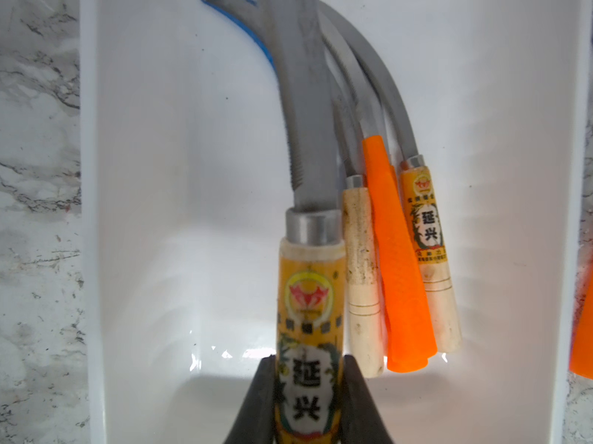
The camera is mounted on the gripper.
In camera coordinates, the spot at pixel (392, 232) has a depth of 163mm.
The spot at pixel (255, 288) appears at a camera distance of 188mm.
Out of the spot at pixel (576, 286) and the spot at pixel (193, 132), the one further from the camera is the spot at pixel (576, 286).
